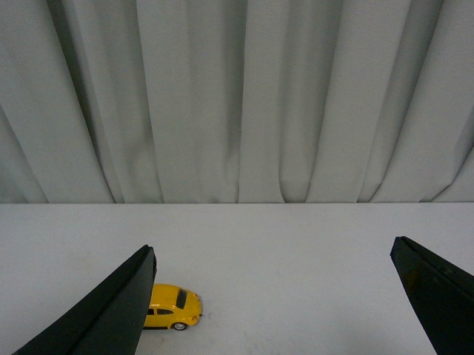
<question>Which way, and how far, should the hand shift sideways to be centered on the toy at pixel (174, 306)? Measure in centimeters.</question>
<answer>7.9 cm to the left.</answer>
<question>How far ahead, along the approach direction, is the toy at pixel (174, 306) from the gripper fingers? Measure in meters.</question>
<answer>0.139 m.</answer>
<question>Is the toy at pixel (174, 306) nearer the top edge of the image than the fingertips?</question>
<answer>No.</answer>
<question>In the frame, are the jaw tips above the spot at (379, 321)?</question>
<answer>Yes.</answer>
